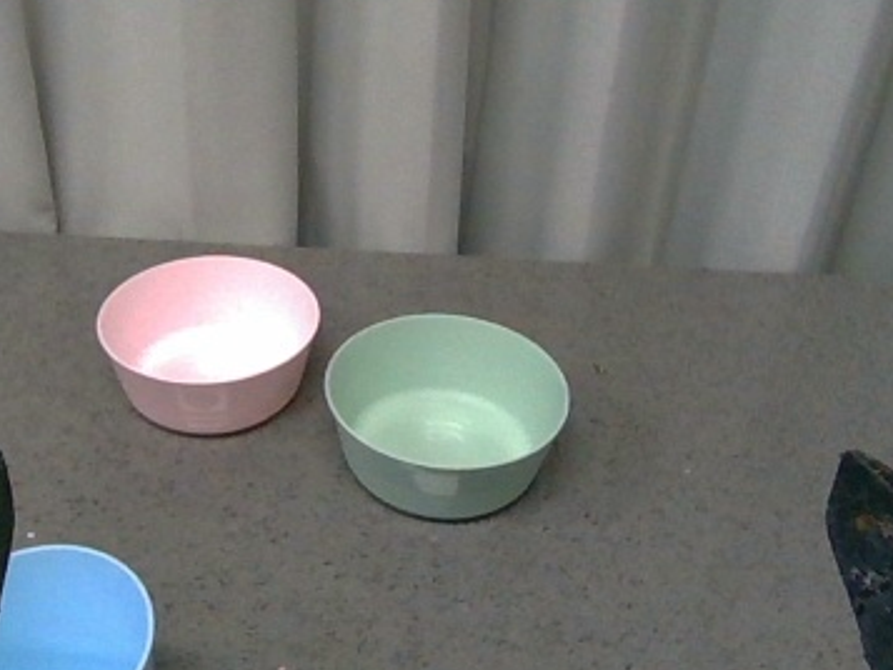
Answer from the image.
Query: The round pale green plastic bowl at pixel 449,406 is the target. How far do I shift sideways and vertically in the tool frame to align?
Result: right 6.0 centimetres and down 26.9 centimetres
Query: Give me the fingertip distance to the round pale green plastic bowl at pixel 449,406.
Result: 44.4 centimetres
